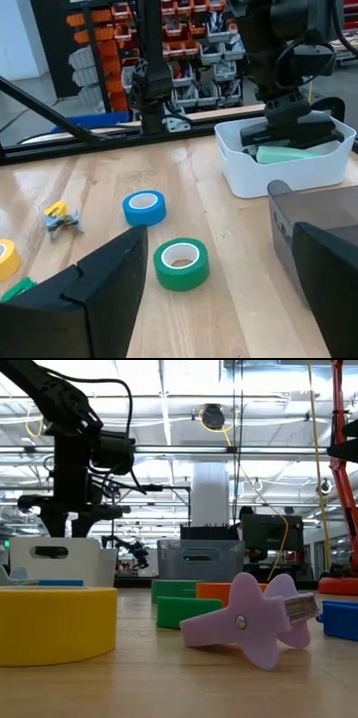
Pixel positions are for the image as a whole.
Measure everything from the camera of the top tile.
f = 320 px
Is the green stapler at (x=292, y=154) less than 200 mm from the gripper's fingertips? No.
